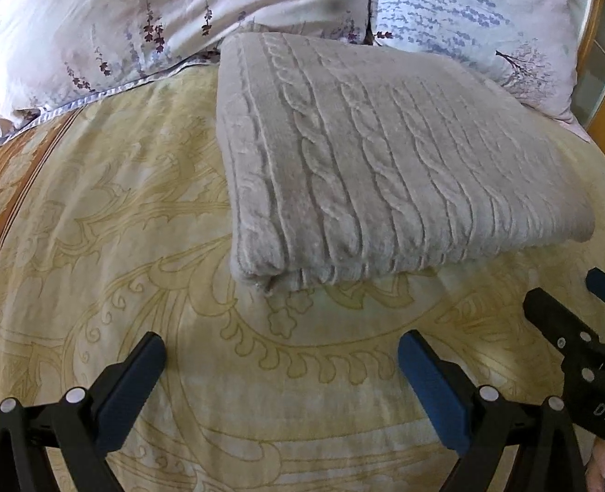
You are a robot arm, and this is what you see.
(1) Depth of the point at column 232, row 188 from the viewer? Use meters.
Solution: 0.104
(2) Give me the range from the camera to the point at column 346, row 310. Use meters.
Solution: 0.119
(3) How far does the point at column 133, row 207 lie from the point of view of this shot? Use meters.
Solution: 0.143
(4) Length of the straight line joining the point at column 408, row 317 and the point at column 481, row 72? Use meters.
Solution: 0.330
